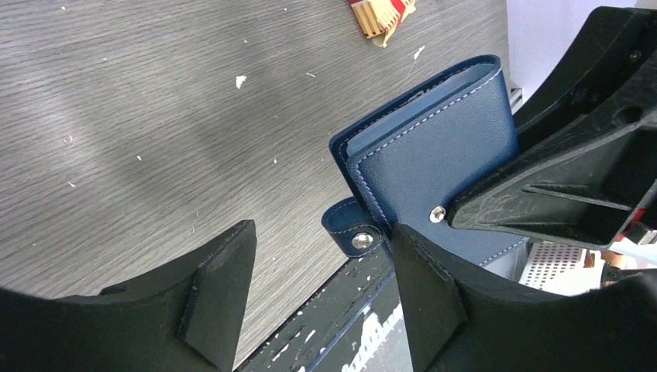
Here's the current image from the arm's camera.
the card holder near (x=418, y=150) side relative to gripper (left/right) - right
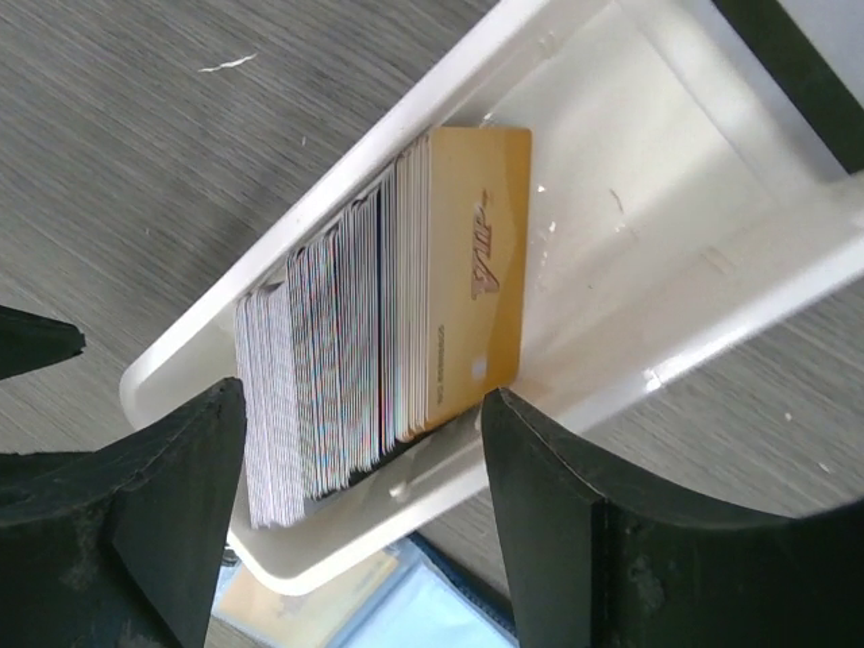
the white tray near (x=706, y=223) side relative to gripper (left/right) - right
